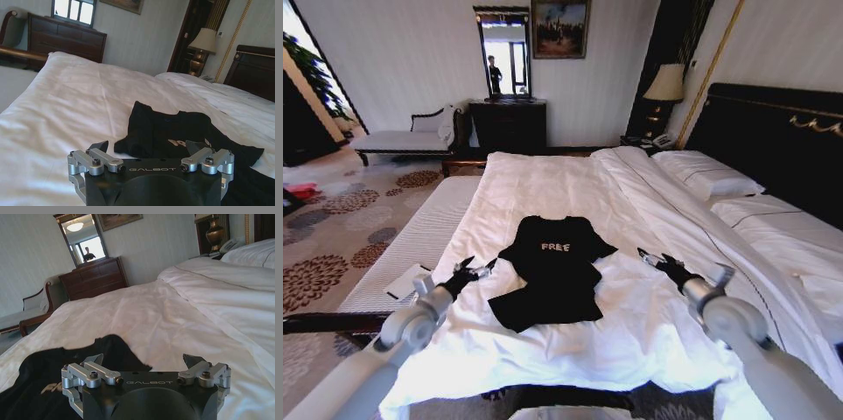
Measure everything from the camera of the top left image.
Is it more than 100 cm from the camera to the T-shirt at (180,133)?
no
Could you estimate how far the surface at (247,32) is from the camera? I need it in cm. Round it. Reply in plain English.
Roughly 215 cm from the viewpoint.
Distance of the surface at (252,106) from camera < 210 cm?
yes
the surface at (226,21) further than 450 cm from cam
no
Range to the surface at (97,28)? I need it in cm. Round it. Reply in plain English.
Estimated at 320 cm.
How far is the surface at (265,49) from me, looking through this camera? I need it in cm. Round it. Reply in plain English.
The surface at (265,49) sits about 186 cm away.
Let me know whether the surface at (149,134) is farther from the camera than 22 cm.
yes
